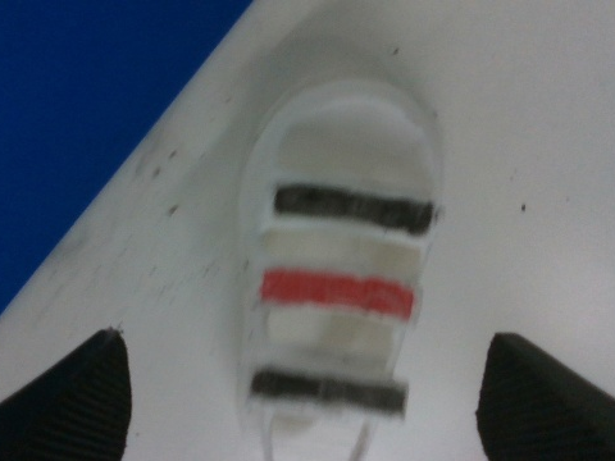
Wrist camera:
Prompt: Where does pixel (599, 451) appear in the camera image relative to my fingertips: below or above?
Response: Below.

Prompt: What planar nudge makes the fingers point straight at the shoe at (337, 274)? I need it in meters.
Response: 0.010 metres to the right, 0.009 metres up.

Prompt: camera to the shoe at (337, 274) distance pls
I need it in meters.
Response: Approx. 0.147 metres.

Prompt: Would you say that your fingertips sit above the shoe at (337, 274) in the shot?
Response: No.

